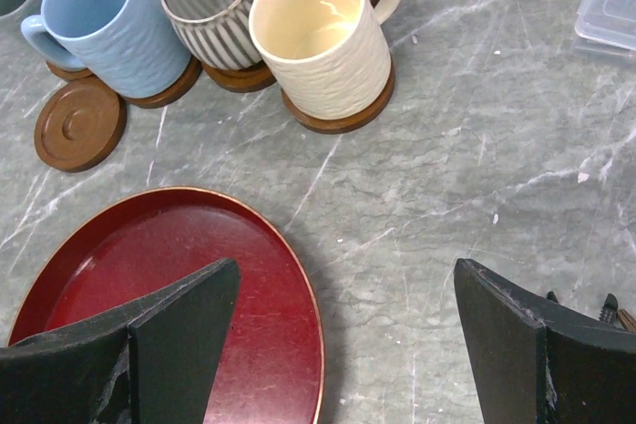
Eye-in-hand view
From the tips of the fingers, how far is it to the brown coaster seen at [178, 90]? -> Approximately 35.3 centimeters
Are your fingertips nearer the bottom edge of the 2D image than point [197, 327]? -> No
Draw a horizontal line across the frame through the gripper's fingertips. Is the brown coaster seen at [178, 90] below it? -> No
